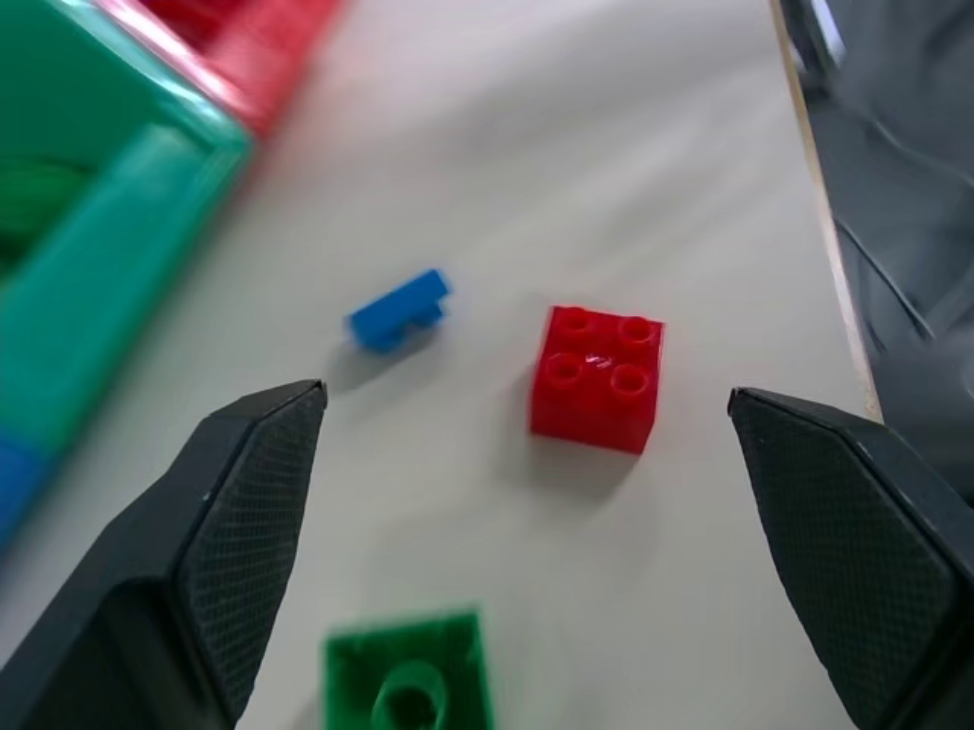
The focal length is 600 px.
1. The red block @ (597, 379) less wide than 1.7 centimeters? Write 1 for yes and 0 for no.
0
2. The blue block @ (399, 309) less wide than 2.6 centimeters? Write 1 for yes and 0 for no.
1
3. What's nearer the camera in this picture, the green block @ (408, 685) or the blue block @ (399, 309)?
The green block is closer to the camera.
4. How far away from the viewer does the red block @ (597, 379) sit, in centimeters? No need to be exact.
16 centimeters from the camera.
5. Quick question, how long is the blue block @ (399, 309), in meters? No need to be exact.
It measures roughly 0.03 meters.
